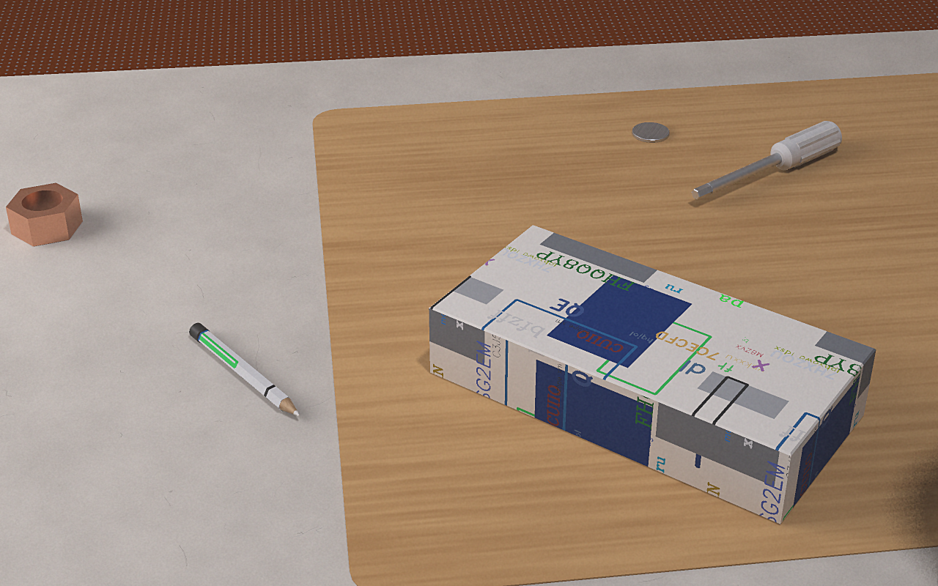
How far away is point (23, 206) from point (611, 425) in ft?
1.13

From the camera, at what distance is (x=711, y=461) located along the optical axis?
2.007 feet

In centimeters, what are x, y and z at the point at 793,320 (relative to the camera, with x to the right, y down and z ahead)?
(14.2, 1.2, 65.8)

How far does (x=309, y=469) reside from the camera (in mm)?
636

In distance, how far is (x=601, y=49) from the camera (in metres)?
0.97

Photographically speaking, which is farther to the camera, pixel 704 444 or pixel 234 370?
pixel 234 370

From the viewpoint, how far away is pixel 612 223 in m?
0.80

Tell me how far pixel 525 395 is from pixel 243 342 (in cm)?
14.3

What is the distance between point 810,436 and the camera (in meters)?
0.60

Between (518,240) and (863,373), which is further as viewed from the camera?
(518,240)

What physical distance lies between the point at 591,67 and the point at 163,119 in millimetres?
267

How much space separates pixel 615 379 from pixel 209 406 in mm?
183

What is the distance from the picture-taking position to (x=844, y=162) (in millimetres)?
847

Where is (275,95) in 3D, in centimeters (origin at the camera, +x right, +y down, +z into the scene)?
(-11.8, -12.0, 91.9)

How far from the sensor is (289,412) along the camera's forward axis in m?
0.66

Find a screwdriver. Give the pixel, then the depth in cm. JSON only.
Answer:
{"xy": [782, 156], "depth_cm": 83.1}

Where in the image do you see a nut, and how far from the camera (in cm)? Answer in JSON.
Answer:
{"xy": [44, 214], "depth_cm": 77.3}

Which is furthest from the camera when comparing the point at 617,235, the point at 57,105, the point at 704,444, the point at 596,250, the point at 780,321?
the point at 57,105

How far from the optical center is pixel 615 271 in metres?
0.69
